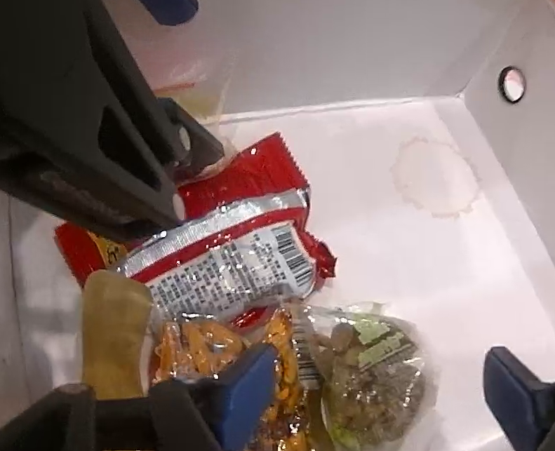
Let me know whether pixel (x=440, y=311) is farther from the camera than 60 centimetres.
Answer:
No.
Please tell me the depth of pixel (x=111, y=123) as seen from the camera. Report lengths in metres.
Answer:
0.106 metres, roughly.
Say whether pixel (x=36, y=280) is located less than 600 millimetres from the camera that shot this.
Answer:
Yes.
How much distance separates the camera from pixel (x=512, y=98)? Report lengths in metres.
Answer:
Roughly 0.287 metres.
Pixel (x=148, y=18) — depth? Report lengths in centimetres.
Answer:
That's 20.7 centimetres.
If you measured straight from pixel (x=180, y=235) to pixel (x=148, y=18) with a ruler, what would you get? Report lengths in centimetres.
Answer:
That's roughly 9.4 centimetres.
